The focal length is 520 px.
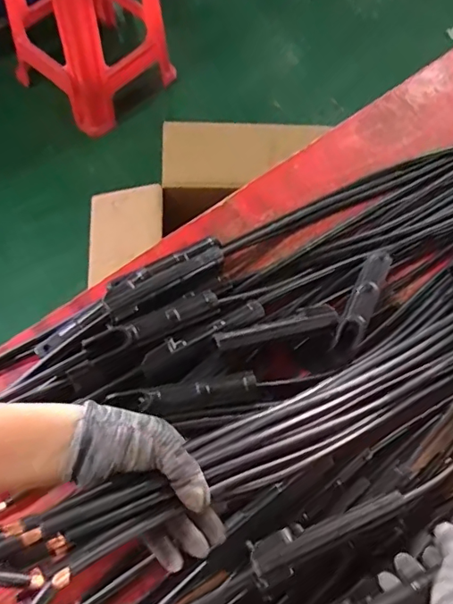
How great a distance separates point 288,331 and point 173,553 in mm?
259

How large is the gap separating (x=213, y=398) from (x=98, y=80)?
1.102 metres

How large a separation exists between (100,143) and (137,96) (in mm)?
195

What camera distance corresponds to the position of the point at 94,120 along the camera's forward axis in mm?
1465

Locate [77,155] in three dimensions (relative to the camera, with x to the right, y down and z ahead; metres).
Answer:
(-0.444, -0.435, 1.536)

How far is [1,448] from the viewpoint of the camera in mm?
348

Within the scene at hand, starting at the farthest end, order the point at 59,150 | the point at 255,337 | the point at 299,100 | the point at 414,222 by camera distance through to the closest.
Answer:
1. the point at 299,100
2. the point at 59,150
3. the point at 414,222
4. the point at 255,337

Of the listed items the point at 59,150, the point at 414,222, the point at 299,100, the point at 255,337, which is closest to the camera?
the point at 255,337

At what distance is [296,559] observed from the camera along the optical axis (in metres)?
0.451

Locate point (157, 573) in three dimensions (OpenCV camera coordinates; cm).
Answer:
(-7.0, 27.6, 52.8)

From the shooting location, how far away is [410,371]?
1.912ft

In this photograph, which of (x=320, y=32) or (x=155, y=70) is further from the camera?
(x=320, y=32)

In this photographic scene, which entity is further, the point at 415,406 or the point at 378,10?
the point at 378,10

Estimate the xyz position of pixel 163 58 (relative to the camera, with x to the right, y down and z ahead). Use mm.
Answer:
(-185, -710, 1499)

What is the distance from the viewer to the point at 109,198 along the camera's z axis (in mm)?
1123

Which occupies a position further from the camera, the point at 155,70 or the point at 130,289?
the point at 155,70

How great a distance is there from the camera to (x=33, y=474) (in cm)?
35.9

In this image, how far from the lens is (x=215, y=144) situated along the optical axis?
110.3 cm

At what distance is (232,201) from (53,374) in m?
0.330

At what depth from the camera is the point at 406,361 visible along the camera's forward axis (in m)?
0.588

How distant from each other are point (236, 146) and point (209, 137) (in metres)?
0.060

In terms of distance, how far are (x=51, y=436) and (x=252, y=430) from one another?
0.557ft

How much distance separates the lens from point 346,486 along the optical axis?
1.733ft
